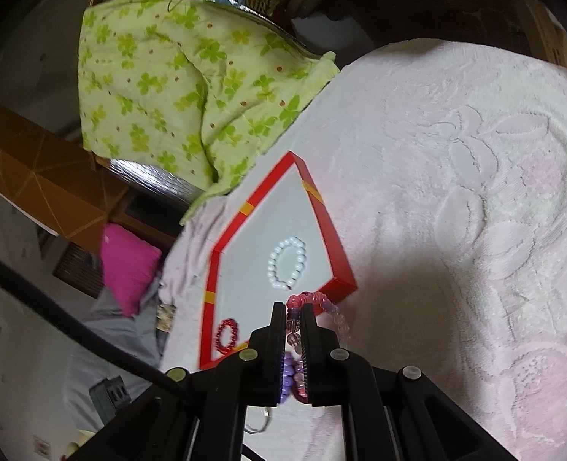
<question>What's the depth of point (332, 352) in this frame, in centimetres? Leave out the unit.</question>
<answer>7.6</answer>
<question>Is it point (270, 277) or point (258, 239) that's farther from the camera?</question>
<answer>point (258, 239)</answer>
<question>Let me know the depth of point (208, 350). Answer in centimetres. Leave out the unit.</question>
<answer>31.8</answer>
<question>Give me the range from the camera to point (304, 267). Answer in centimetres. Leave out the unit.</question>
<answer>24.7</answer>
<question>Find the distance between point (387, 229) and the camera. Answer in centimetres. Leave out the unit.</question>
<answer>18.8</answer>
<question>What's the camera depth reading for point (422, 241), in centimetres? Leave out the unit.</question>
<answer>15.4</answer>
<question>Between point (208, 350) and point (422, 241), how far is it, in centimetres? Leave out the unit.</question>
<answer>33.0</answer>
<question>Kindly provide the distance between point (387, 229) and point (270, 277). Answer in centimetres. Leave out the unit.</question>
<answer>15.3</answer>
